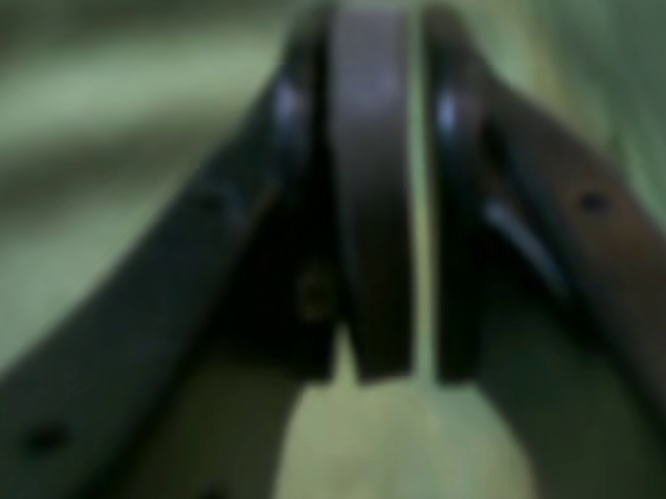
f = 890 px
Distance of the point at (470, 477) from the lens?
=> ~164 mm
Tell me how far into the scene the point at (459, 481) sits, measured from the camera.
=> ~164 mm
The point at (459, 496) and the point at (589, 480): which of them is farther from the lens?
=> the point at (459, 496)
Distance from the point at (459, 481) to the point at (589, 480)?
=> ~91 mm
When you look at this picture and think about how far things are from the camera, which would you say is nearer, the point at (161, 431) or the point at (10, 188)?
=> the point at (161, 431)
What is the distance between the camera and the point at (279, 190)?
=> ~88 mm
